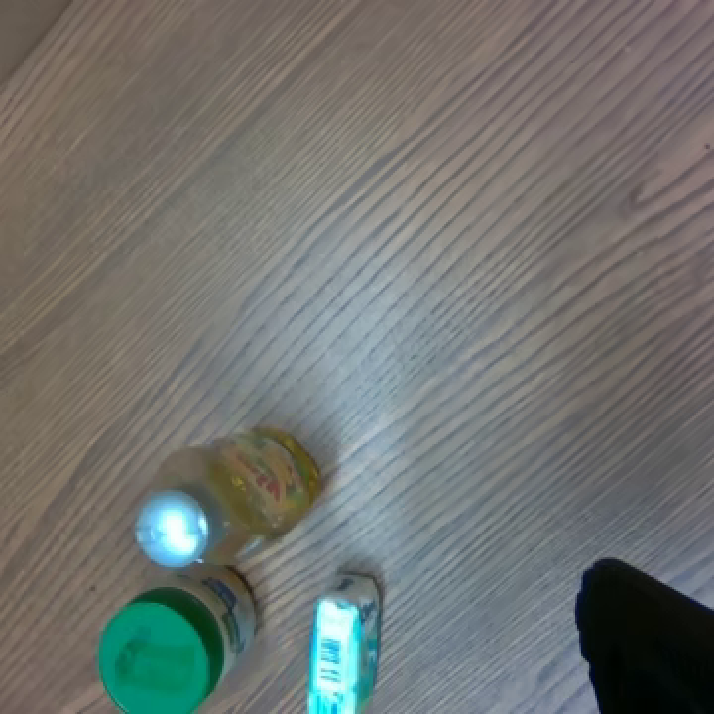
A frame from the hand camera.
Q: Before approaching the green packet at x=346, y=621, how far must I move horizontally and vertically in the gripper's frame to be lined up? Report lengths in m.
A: right 0.039 m, then down 0.202 m
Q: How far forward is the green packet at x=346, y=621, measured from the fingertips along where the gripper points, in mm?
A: 182 mm
